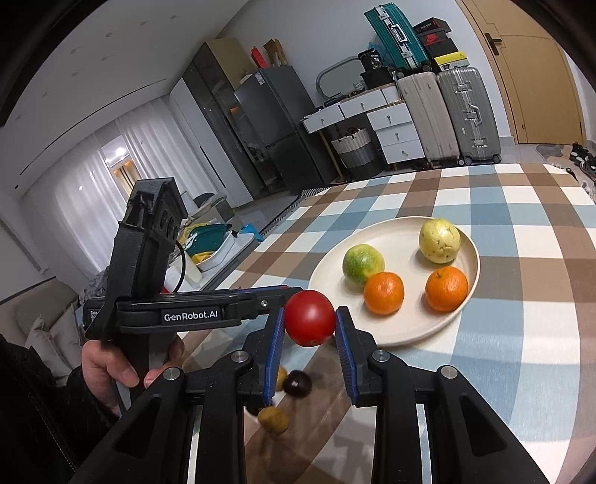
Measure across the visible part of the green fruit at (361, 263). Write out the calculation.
Real size: about 4.5 cm
Edge pixels: (346, 277), (377, 250)
Size in pixels = sqrt((377 - 346)^2 + (277 - 250)^2) = 41 px
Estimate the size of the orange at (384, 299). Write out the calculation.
Real size: about 4.1 cm
Edge pixels: (384, 272), (384, 315)
Size in pixels = 315 - 272 = 43 px
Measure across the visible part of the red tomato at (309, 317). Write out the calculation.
Real size: about 3.0 cm
Edge pixels: (309, 290), (309, 346)
Size in pixels = 346 - 290 = 56 px
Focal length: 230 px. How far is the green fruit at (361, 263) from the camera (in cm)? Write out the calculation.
Depth = focal length * real size / size in pixels = 230 * 4.5 / 41 = 25.2 cm
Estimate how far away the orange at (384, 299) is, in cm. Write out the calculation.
Depth = focal length * real size / size in pixels = 230 * 4.1 / 43 = 21.9 cm
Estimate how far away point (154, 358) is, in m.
0.12
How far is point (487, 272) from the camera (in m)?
0.19
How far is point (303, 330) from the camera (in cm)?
11.0
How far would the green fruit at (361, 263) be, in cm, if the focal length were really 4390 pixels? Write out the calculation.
Depth = focal length * real size / size in pixels = 4390 * 4.5 / 41 = 481.8 cm
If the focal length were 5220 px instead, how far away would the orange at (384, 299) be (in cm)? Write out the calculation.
Depth = focal length * real size / size in pixels = 5220 * 4.1 / 43 = 497.7 cm
